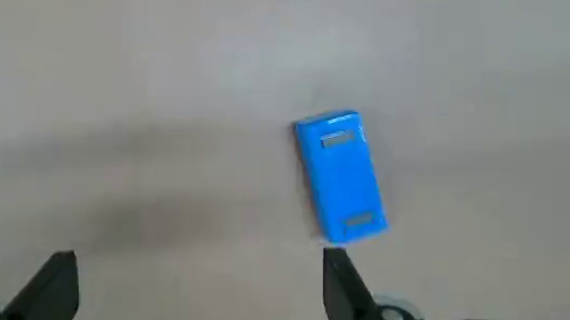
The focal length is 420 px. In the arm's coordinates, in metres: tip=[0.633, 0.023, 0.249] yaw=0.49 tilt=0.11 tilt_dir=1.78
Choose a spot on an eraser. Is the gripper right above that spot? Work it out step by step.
Eraser: pixel (341, 176)
Where the gripper would land: (210, 160)
Gap right in the picture ≈ 0.113 m
Gap up in the picture ≈ -0.009 m
Picture right, in the arm's axes = (cos(yaw), sin(yaw)) = (cos(0.49), sin(0.49)) = (0.882, 0.471)
Picture up, in the arm's axes = (-sin(yaw), cos(yaw)) = (-0.471, 0.882)
Move = gap right × picture right + gap up × picture up = 0.113 × (0.882, 0.471) + (-0.009) × (-0.471, 0.882) = (0.104, 0.045) m
Goal = tip + move = (0.633, 0.023) + (0.104, 0.045) = (0.737, 0.068) m
Length of the move = √(0.104² + 0.045²) = 0.113 m
Lined up (within 0.02 m)? 0.113 ≥ 0.02, so no
